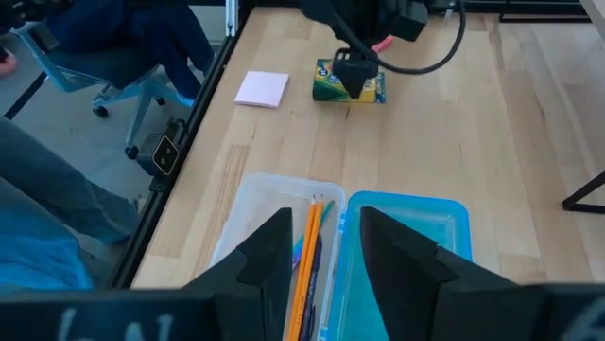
In the gripper's own frame, what is the left/right and up/down move toward the orange pencil near (307, 256)? Report lengths in centimeters.
Answer: left: 0.2, down: 16.1
Estimate the camera's range to the yellow-green crayon box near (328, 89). Report lengths in centimeters.
Answer: 48.6
Would the gripper still be short of the orange pencil near (307, 256) after advancing 10 centimetres in the direction it points?
Answer: Yes
